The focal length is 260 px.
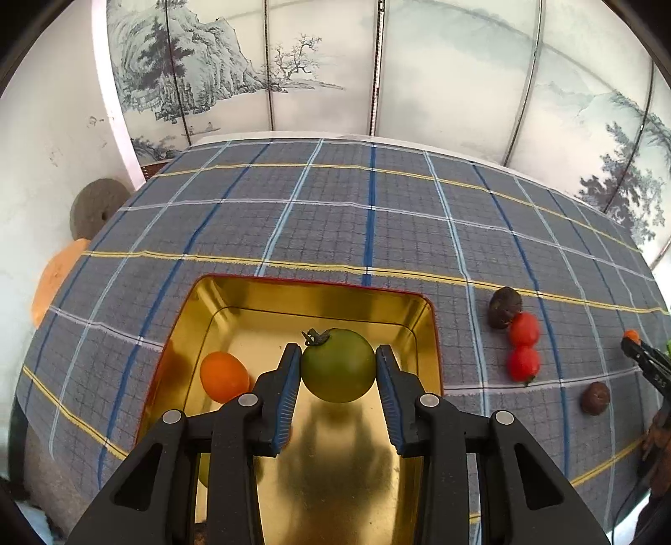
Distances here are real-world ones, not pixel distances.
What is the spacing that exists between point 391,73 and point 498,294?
0.752 m

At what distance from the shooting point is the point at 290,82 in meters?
0.760

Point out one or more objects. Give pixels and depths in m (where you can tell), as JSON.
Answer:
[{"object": "plaid-covered bench", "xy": [336, 227], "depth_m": 0.288}, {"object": "dark brown fruit", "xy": [594, 397]}, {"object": "green tomato", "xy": [338, 366], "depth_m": 0.103}, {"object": "gold tin tray", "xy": [424, 319], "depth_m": 0.174}]

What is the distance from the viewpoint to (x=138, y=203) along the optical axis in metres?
0.337

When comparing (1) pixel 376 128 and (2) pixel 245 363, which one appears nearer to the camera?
(2) pixel 245 363

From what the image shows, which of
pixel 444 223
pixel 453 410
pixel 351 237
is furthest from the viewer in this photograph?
pixel 444 223

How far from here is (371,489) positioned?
0.431 ft

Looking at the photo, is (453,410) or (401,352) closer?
(453,410)

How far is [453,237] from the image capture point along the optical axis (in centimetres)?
28.5

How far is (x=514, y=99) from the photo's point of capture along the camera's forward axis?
51.3 centimetres

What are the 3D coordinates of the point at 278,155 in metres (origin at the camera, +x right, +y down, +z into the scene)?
(-0.104, -0.227, 0.411)

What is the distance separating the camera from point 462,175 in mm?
392

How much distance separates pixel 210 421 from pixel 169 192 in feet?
1.393

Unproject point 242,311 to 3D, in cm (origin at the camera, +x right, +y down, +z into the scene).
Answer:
(-8.1, 2.5, 21.2)

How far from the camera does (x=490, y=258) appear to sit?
265mm

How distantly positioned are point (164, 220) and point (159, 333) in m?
0.191

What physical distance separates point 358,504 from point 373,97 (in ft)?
3.008

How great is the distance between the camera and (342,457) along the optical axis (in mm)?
147
